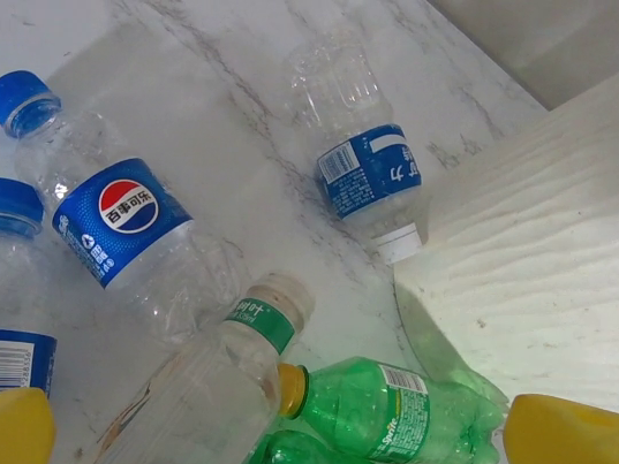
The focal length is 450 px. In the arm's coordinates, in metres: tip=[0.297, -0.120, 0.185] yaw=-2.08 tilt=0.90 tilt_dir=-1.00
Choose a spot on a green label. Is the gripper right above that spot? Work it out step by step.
Green label: at (262, 324)
Going straight down, the gripper lands at: (111, 396)
Error right in the picture ~ 0.068 m
Error up in the picture ~ 0.040 m
Picture right, in the arm's axes = (cos(yaw), sin(yaw)) = (cos(-2.08), sin(-2.08)) = (-0.487, -0.873)
Picture up, in the arm's axes = (-sin(yaw), cos(yaw)) = (0.873, -0.487)
Move = error right * picture right + error up * picture up = 0.068 * (-0.487, -0.873) + 0.040 * (0.873, -0.487) = (0.002, -0.079) m
Target = tip + move = (0.297, -0.120) + (0.002, -0.079) = (0.299, -0.199) m
Distance to move = sqrt(0.002**2 + (-0.079)**2) = 0.079 m
Lined up (within 0.02 m)? 0.079 >= 0.02, so no
